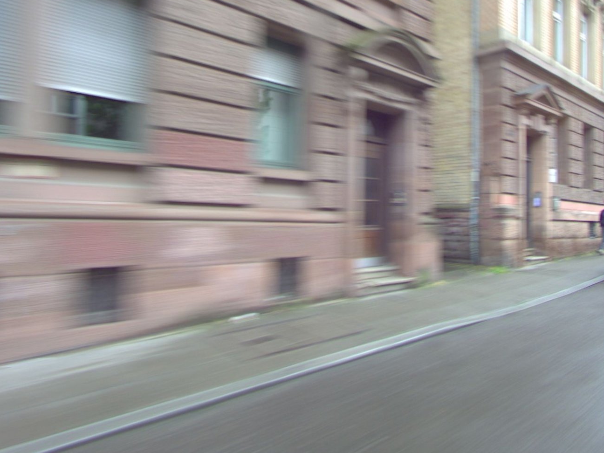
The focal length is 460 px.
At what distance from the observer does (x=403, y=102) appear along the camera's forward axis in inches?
312

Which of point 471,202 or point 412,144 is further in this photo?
point 471,202

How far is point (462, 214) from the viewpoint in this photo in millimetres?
11385

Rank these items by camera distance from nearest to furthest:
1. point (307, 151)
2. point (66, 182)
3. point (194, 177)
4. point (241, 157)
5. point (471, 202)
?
1. point (66, 182)
2. point (194, 177)
3. point (241, 157)
4. point (307, 151)
5. point (471, 202)

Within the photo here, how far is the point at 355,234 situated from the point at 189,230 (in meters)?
2.74

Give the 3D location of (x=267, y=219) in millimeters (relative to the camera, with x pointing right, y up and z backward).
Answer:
(-456, 86, -6153)

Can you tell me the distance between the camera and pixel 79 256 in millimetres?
4581

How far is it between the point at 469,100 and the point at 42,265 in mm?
10101

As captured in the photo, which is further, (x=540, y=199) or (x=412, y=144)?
(x=540, y=199)

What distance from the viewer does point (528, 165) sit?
37.3 ft

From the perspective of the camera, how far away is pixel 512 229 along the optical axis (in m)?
10.6

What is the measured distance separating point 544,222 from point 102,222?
11.2 meters

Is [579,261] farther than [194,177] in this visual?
Yes

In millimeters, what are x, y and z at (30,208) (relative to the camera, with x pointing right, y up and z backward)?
(-2537, 167, -4312)

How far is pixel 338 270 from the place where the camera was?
696 centimetres

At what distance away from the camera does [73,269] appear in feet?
14.9

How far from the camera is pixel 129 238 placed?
16.1 feet

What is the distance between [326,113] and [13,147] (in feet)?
13.4

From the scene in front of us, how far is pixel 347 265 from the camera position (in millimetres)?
7084

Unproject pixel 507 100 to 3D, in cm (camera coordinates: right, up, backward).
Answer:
(478, 282, -1068)

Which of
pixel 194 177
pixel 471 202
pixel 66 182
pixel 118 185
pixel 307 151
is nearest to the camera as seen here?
pixel 66 182

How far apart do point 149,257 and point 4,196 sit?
1474mm

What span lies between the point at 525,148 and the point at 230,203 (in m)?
8.20
